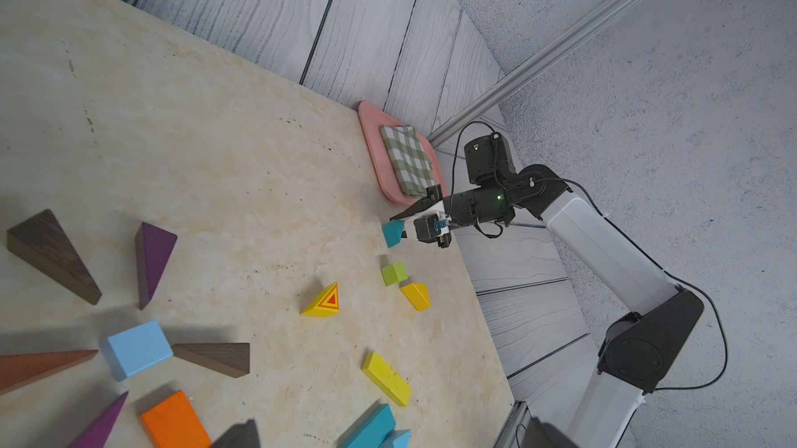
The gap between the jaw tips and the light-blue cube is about 8 in.
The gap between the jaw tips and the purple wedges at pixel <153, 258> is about 10 in.
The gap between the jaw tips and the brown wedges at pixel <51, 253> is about 10 in.
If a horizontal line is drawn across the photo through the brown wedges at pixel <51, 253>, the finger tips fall below it.
